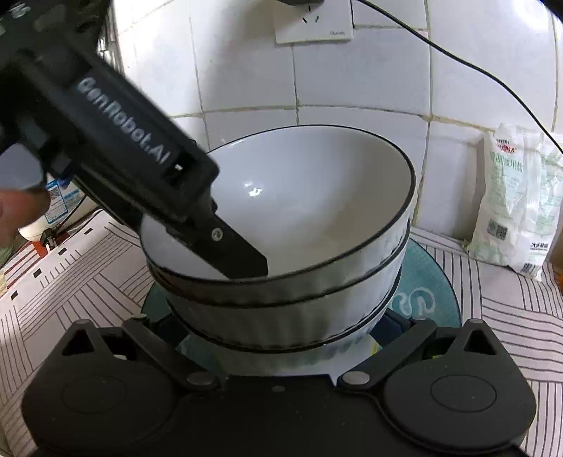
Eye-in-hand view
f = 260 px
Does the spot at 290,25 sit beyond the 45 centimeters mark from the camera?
no
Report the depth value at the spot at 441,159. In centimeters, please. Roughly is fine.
Looks like 21 centimeters.
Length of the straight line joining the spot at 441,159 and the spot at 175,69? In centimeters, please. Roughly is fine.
That's roughly 35 centimeters.
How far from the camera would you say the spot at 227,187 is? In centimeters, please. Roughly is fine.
Its depth is about 15 centimeters.
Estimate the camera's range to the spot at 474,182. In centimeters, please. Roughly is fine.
I'd say 20 centimeters.
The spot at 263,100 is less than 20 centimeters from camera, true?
no
